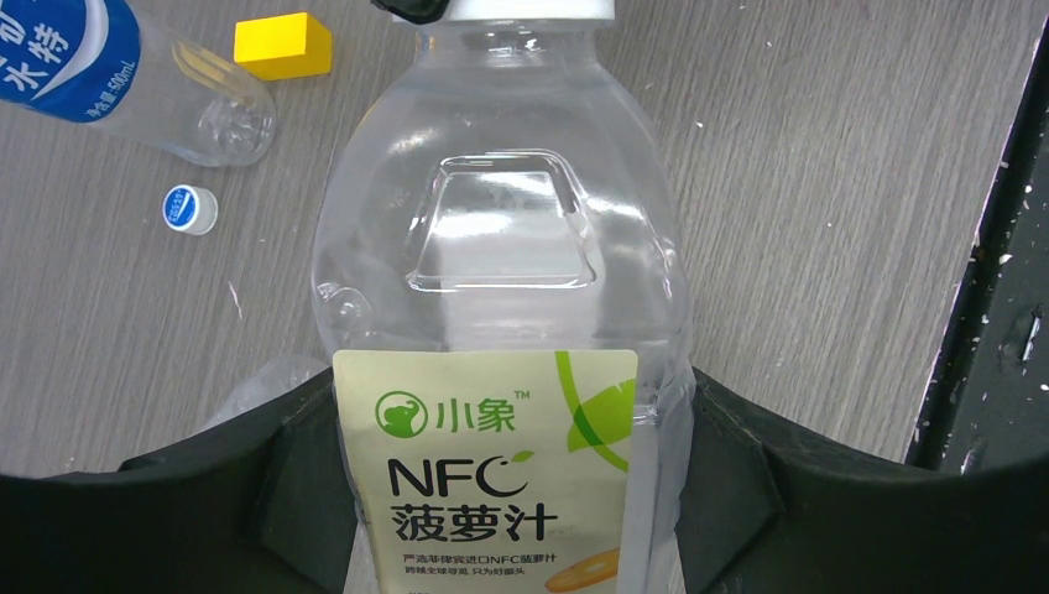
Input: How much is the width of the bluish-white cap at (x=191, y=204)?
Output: Roughly 3.2 cm.
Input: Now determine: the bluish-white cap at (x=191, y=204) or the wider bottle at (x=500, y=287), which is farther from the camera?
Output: The bluish-white cap.
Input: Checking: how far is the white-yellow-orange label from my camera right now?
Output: Roughly 9.2 cm.
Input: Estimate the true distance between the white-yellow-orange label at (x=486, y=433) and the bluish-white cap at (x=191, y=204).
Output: Roughly 32.3 cm.
